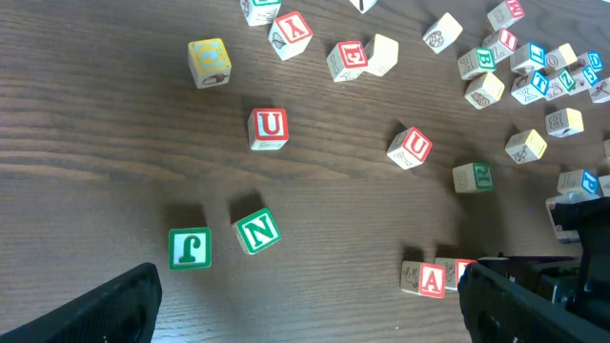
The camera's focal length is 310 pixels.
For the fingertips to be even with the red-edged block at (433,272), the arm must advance 0.16 m.
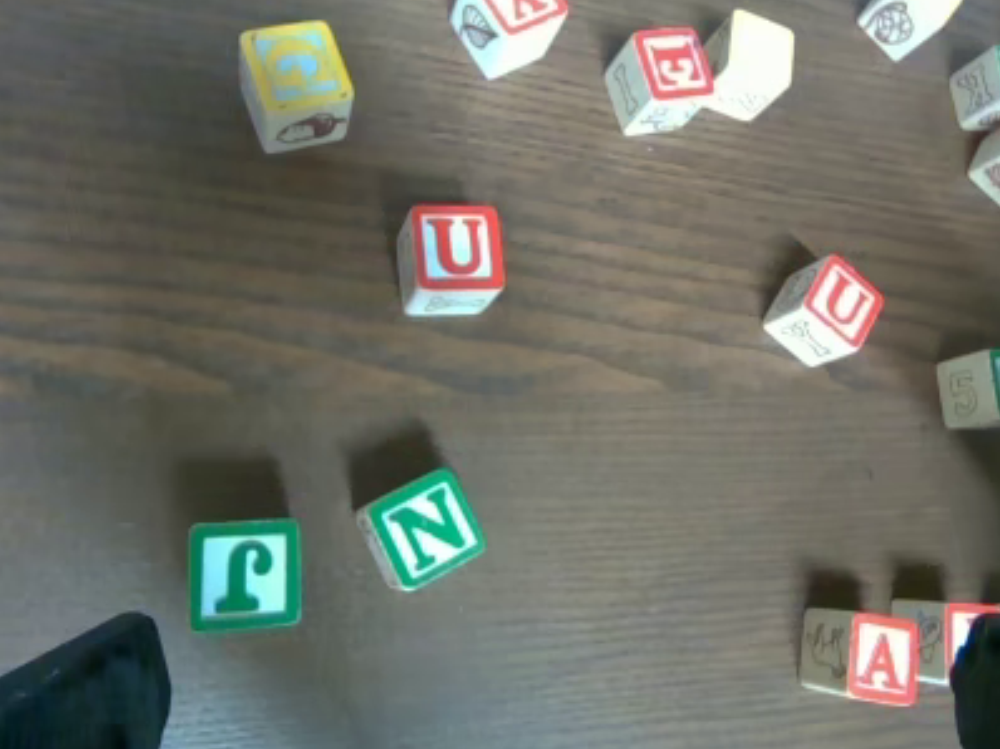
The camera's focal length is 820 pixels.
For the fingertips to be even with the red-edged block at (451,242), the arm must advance 0.20 m.
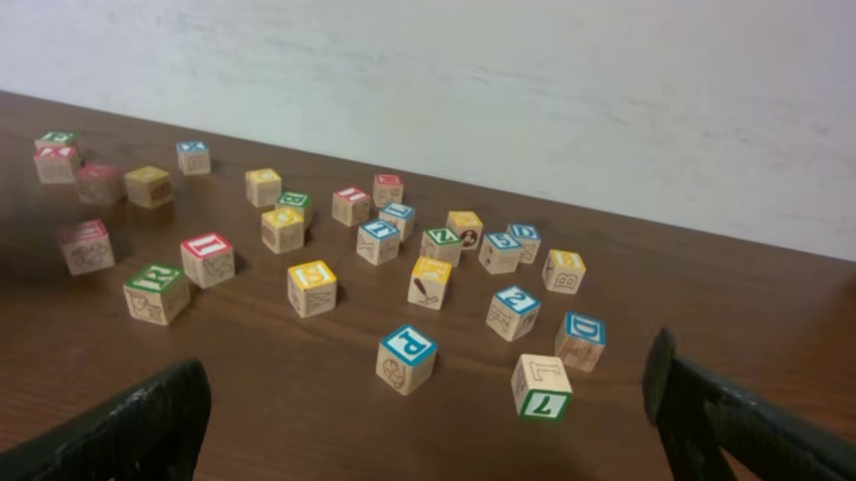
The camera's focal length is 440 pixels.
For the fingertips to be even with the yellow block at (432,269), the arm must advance 0.26 m.
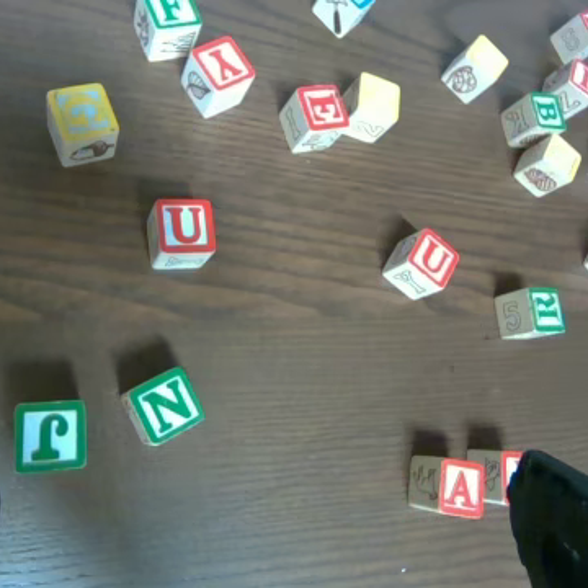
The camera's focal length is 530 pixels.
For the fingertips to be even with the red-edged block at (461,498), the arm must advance 0.15 m.
